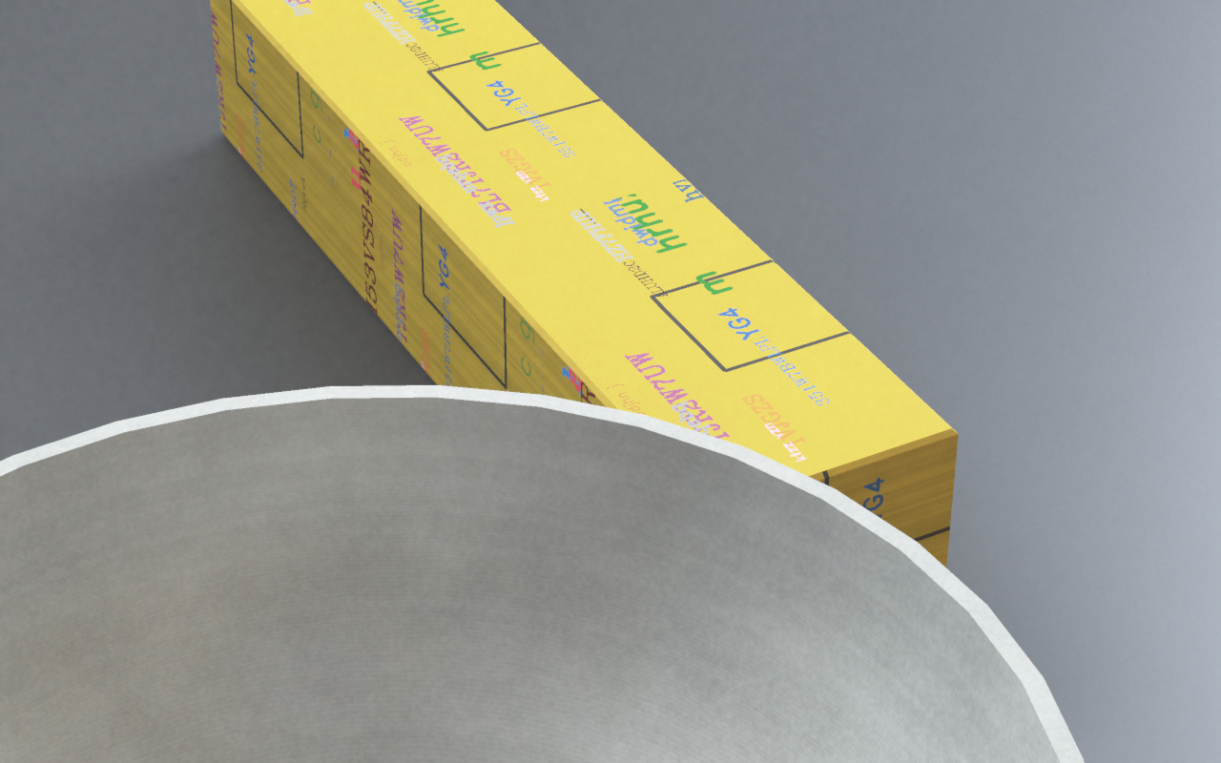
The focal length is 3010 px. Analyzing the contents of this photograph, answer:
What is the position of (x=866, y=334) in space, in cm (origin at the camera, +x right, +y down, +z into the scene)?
(4.7, -0.9, 55.4)

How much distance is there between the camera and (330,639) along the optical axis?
1.450ft

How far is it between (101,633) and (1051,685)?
0.489 ft

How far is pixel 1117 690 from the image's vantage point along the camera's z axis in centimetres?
47.3

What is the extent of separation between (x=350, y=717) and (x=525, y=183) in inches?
4.78

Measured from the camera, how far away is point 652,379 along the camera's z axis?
0.48 metres

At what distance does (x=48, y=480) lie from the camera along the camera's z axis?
16.67 inches

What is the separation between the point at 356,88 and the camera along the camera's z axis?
0.55m

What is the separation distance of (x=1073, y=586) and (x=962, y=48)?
0.594 feet

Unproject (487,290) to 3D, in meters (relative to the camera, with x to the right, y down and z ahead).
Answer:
(-0.021, -0.015, 0.504)

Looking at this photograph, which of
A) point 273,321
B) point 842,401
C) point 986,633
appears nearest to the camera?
point 986,633

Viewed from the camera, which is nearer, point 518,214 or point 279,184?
point 518,214

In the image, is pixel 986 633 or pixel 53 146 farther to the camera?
pixel 53 146

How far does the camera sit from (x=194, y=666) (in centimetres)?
43.7

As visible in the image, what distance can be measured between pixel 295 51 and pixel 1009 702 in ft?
0.76

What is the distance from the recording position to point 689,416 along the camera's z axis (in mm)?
470

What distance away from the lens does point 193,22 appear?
25.58 inches

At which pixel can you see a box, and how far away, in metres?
[555,242], 0.510 metres
